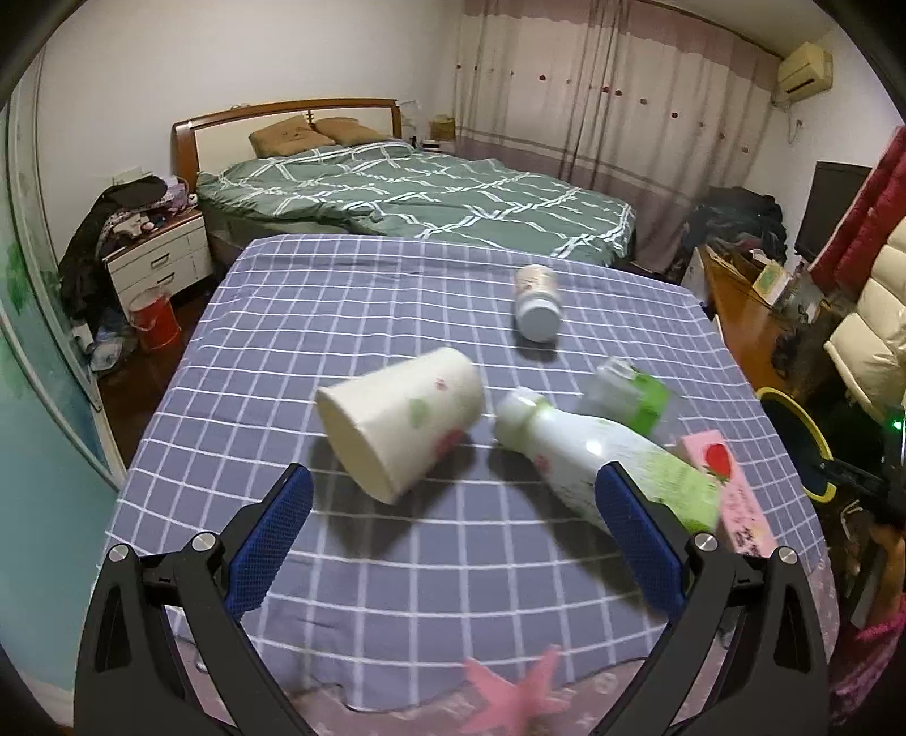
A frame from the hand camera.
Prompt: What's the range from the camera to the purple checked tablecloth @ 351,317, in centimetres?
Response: 31.8

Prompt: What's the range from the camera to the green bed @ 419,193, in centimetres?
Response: 127.4

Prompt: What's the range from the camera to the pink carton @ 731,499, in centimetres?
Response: 16.2

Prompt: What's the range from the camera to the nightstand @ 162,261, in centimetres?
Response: 122.0

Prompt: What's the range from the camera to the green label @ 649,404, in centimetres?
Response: 21.1

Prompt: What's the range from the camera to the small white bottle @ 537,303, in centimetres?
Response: 29.9

